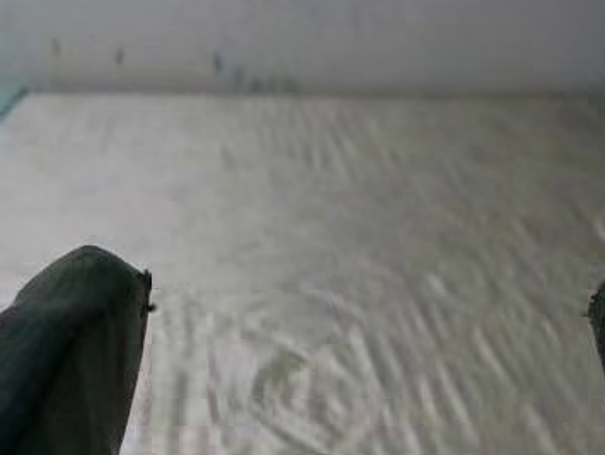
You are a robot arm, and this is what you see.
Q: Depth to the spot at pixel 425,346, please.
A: 70.5 centimeters
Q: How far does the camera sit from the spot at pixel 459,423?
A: 61.3 centimeters
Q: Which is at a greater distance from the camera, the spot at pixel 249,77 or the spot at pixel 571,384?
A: the spot at pixel 249,77
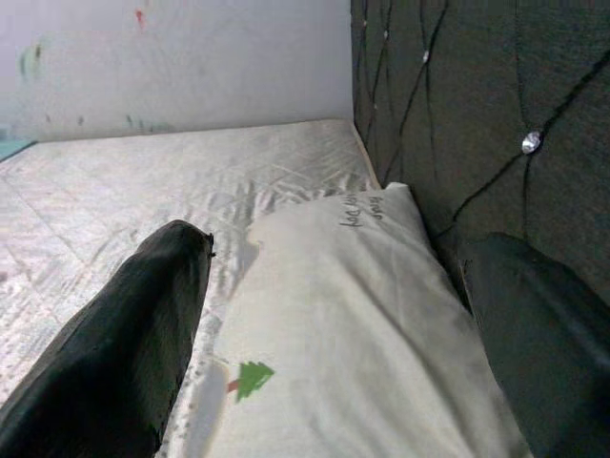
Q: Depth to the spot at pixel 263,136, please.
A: 129.3 centimeters
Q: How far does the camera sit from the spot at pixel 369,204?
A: 59.0 centimeters
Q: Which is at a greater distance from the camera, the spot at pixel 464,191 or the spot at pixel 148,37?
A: the spot at pixel 148,37
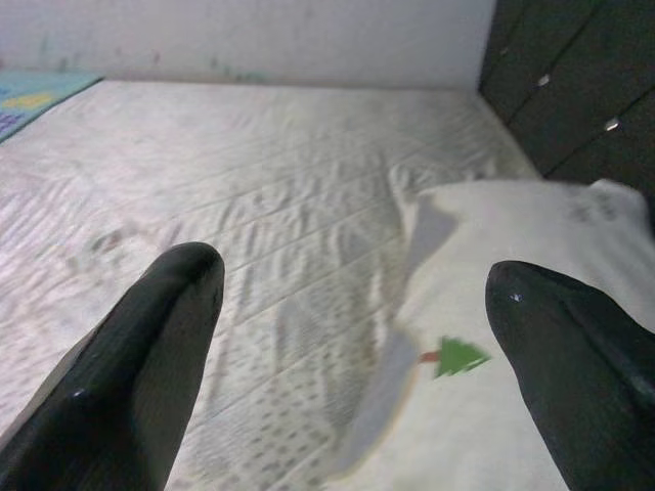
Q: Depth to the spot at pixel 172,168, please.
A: 87.6 centimeters
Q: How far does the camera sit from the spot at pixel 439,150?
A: 95.9 centimeters
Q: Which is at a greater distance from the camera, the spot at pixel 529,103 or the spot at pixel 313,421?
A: the spot at pixel 529,103
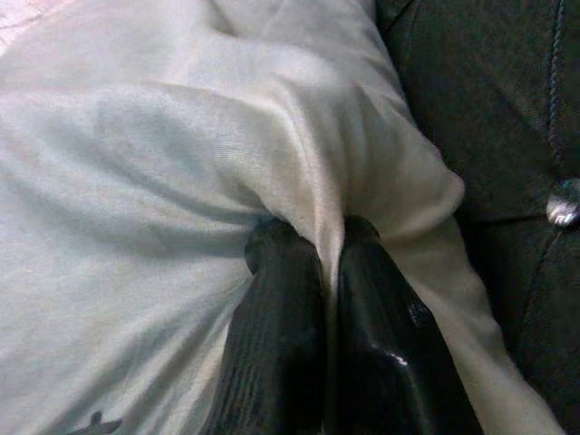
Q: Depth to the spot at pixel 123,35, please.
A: 15.3 centimeters
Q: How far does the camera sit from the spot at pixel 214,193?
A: 9.5 centimeters
